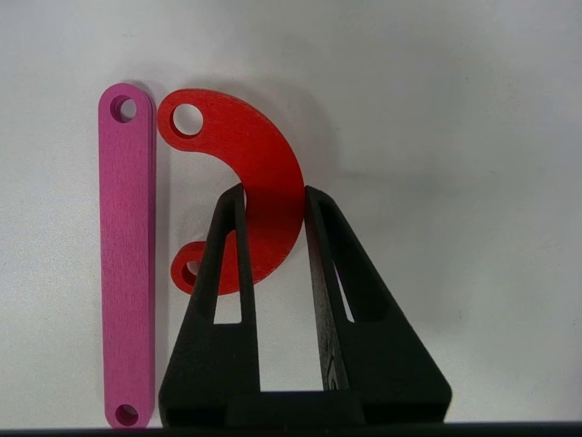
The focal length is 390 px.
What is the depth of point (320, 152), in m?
0.134
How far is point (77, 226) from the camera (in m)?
0.146
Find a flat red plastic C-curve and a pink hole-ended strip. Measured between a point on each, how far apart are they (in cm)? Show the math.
Flat red plastic C-curve: at (251, 182), depth ≈ 12.2 cm
Pink hole-ended strip: at (125, 255), depth ≈ 13.9 cm
Difference across the image ≈ 5.1 cm
Depth difference = 13.9 - 12.2 = 1.7 cm
Distance = sqrt(difference across the image^2 + depth difference^2) = sqrt(5.1^2 + 1.7^2) = 5.4 cm
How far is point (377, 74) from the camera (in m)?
0.129
